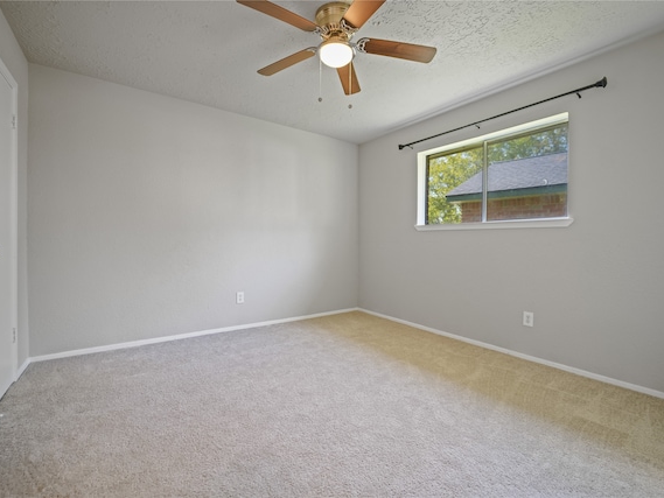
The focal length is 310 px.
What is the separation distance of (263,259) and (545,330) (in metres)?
2.84

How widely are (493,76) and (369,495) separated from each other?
9.89 feet

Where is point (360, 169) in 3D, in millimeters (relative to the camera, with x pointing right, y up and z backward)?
(398, 1135, -4471)

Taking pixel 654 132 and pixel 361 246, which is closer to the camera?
pixel 654 132

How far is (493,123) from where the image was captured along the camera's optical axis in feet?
9.56

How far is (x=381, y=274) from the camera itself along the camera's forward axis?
4149 millimetres

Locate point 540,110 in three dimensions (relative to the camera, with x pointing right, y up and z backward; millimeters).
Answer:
(1719, 1144, -2585)

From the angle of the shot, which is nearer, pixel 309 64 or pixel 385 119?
pixel 309 64

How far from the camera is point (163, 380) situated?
7.26 feet

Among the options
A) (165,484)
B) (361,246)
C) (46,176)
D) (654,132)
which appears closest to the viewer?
(165,484)

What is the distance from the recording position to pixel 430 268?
350cm

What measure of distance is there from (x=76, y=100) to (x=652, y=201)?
4.39 metres

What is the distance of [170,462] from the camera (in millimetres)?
1395

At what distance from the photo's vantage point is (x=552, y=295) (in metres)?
2.53

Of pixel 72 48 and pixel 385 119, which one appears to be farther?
pixel 385 119

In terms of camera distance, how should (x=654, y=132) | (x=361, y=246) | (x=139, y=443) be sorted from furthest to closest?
(x=361, y=246)
(x=654, y=132)
(x=139, y=443)

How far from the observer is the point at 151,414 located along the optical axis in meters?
1.78

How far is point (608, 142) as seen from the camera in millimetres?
2235

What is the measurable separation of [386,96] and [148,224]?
2567mm

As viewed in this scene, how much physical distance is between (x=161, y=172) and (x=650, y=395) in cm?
419

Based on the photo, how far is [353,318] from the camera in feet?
13.1

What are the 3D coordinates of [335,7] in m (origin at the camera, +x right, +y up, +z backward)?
(0.02, 1.38, -1.78)

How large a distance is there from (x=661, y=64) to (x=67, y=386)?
444 cm
